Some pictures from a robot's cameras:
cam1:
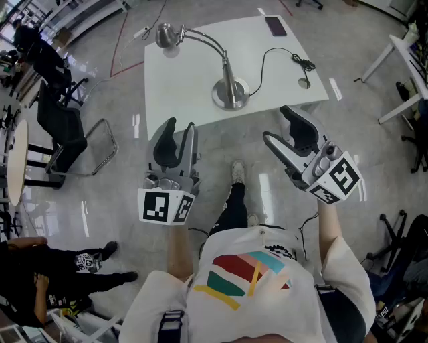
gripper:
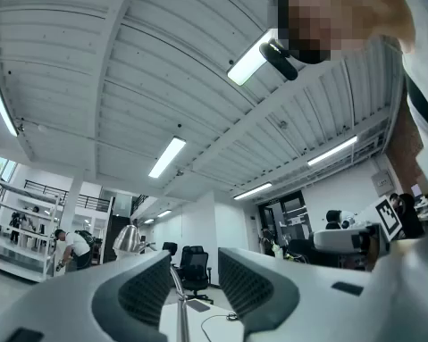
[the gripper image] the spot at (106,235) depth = 11 feet
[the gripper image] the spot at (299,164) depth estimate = 11 feet
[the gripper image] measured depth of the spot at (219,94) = 6 feet
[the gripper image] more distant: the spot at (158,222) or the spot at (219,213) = the spot at (158,222)
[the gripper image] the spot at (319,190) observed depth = 13 feet
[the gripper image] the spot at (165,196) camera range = 12 feet
